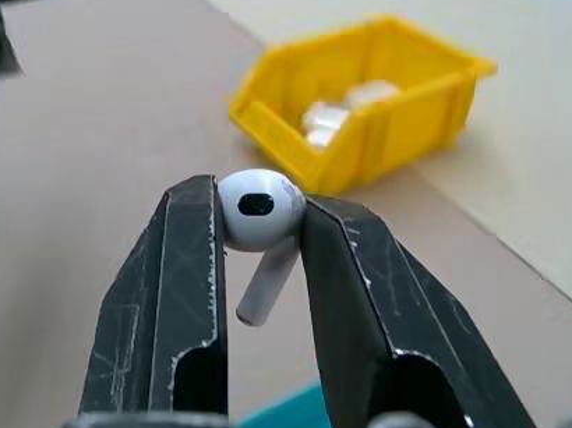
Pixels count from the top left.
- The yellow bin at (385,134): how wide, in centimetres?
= 18
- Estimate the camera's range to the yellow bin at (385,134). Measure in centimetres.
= 38
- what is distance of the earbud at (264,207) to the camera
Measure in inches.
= 4
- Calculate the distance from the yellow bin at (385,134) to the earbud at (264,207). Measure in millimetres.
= 300
